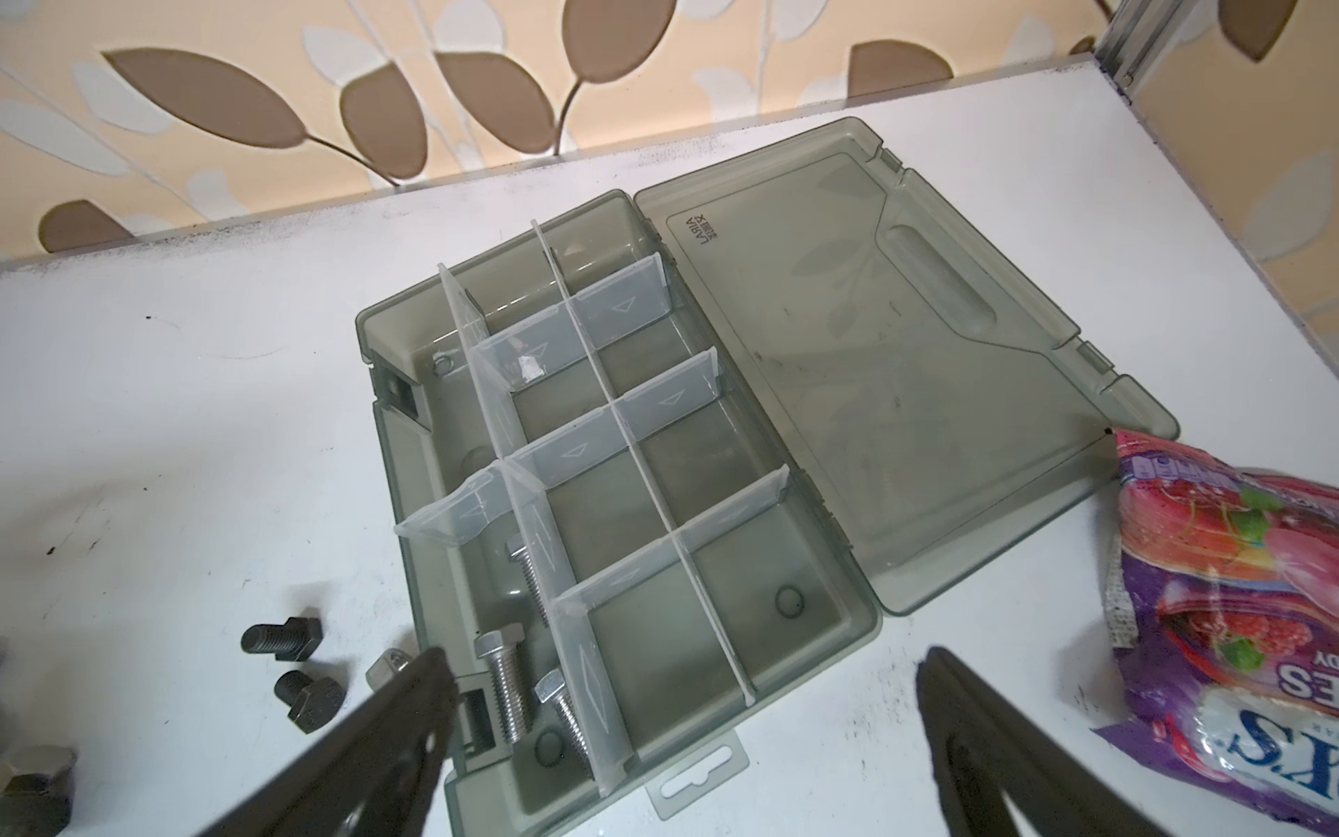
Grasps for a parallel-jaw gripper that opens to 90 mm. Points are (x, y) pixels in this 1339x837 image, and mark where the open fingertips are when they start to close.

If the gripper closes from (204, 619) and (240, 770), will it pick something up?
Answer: No

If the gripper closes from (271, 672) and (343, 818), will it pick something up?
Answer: No

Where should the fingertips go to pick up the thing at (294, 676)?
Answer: [[268, 617], [338, 747]]

